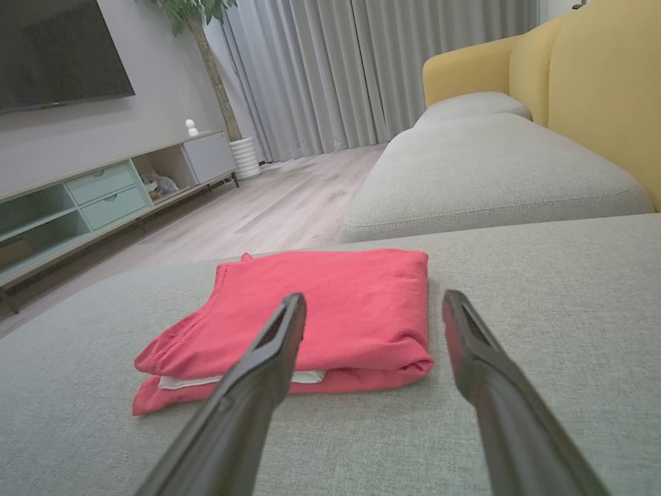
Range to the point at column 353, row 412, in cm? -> It's about 19.8 cm away.
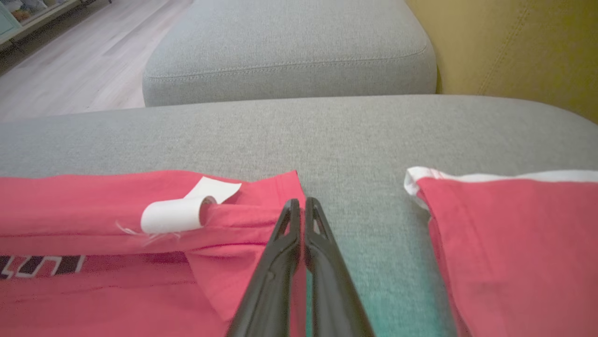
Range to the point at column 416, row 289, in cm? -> It's about 12.3 cm away.
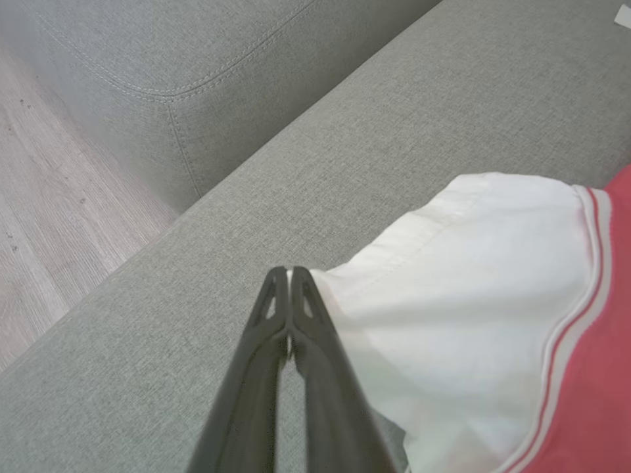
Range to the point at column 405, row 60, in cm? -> It's about 26.1 cm away.
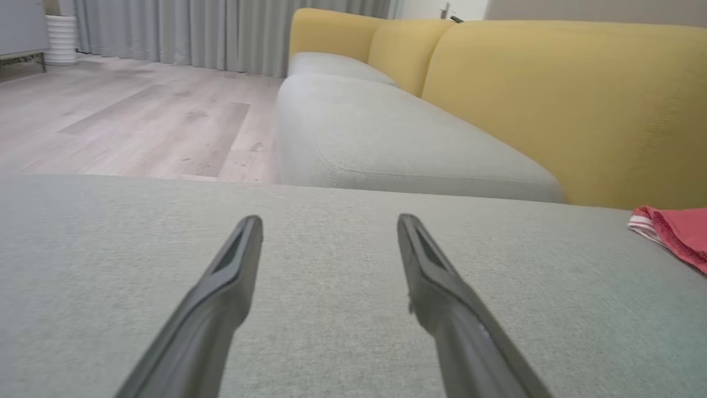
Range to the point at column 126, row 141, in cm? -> It's about 134.9 cm away.
